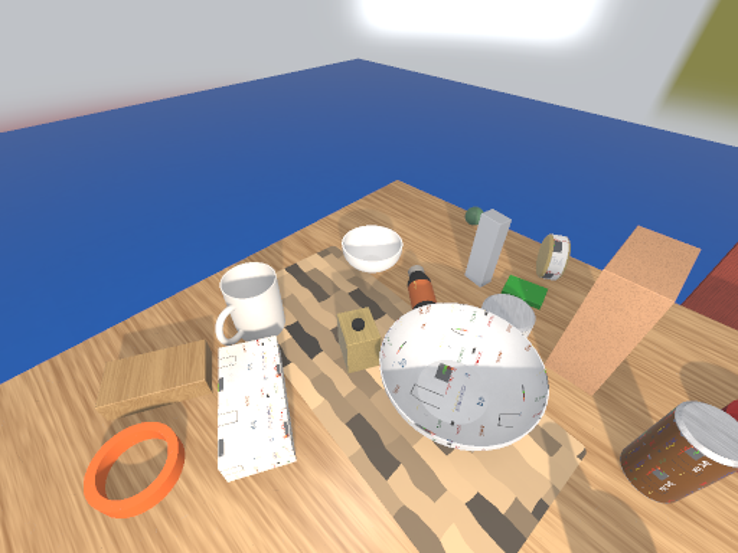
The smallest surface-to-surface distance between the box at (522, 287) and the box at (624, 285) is 5.7 cm.
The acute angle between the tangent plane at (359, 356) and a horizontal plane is 90°.
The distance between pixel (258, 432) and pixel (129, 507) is 14.7 cm.
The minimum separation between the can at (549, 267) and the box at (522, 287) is 1.9 cm.
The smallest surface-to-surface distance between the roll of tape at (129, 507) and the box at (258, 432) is 5.1 cm.
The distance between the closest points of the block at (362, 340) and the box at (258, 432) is 9.2 cm.
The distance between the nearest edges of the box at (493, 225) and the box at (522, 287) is 2.6 cm.
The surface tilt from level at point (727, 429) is 0°.
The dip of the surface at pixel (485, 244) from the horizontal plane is 89°.
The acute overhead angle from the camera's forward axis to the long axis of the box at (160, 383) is 71°.
